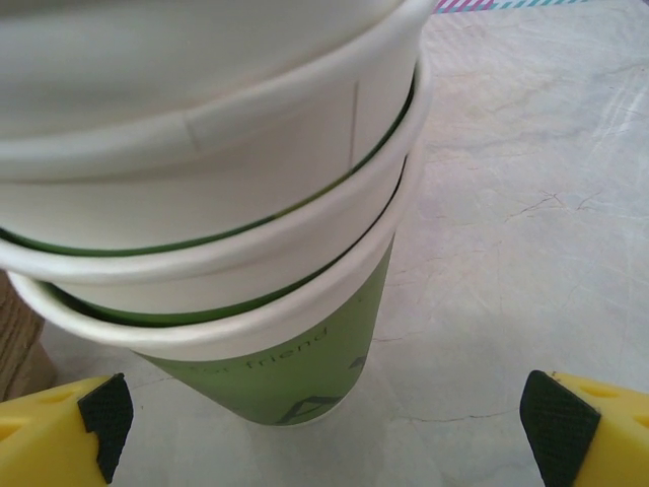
Say the depth of the spot at pixel [165, 430].
~6.1 in
distance camera the spot at pixel [449, 288]
~7.2 in
Quick one: depth of the spot at pixel [609, 365]?
~6.1 in
Let me know the depth of the spot at pixel [640, 302].
~6.7 in
quick q: the spot at pixel [474, 46] farther from cam than the spot at pixel [211, 446]? Write 1 for yes and 0 for no.
1
Please report the distance between the lens and the spot at pixel [438, 33].
~13.2 in
